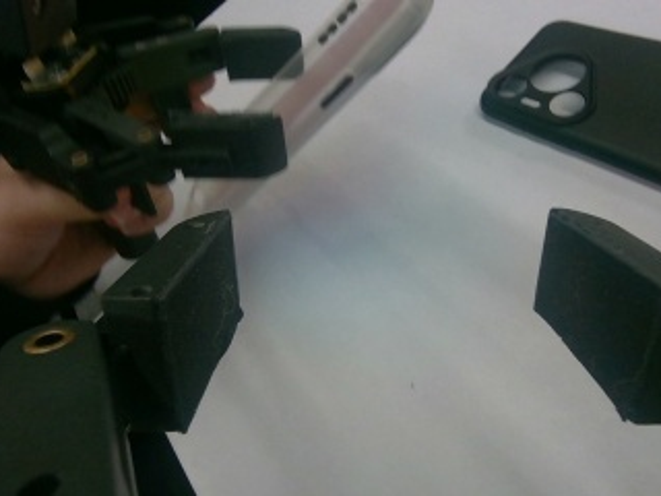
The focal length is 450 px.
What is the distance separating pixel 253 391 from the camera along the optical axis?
24.3 centimetres

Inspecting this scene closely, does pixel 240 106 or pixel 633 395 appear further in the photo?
pixel 240 106

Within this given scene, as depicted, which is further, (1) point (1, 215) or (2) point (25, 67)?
(1) point (1, 215)

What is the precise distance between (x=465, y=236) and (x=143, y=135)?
157mm

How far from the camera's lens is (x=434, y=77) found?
301mm

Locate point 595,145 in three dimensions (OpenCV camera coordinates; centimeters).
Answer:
(13.2, -5.1, 21.4)

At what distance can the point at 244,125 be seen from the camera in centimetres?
15.9

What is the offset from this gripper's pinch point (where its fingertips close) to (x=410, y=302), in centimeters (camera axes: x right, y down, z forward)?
(2.5, 2.1, 11.5)

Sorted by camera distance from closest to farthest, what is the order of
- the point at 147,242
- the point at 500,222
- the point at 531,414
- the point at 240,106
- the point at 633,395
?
the point at 633,395 → the point at 531,414 → the point at 500,222 → the point at 147,242 → the point at 240,106

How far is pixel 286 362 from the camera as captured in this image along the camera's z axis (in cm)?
24.2

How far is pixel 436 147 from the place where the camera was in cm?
26.9

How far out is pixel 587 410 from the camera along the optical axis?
0.170 metres

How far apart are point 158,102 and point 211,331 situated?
171 millimetres

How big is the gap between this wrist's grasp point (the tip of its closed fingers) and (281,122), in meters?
0.079

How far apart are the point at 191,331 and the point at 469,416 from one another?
148 mm

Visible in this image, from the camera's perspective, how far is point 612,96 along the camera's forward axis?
22.3 cm

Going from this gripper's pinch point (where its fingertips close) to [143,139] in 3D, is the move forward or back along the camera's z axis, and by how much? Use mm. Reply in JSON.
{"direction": "forward", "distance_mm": 49}

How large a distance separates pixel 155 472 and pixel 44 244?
0.139 m

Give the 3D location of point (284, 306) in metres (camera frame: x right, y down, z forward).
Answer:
(-0.026, 0.034, 0.262)

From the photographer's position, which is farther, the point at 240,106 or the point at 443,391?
the point at 240,106

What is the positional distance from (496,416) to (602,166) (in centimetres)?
13.4

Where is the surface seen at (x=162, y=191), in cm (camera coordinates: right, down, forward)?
(-8.6, -2.9, 23.4)

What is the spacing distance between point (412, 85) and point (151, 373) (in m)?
0.281

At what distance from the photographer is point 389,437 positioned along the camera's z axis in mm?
199

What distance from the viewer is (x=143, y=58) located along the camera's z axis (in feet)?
0.684

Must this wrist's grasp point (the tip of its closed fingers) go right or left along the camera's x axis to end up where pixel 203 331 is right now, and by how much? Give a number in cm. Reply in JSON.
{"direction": "left", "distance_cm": 3.9}

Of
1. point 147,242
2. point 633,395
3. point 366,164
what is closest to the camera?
point 633,395
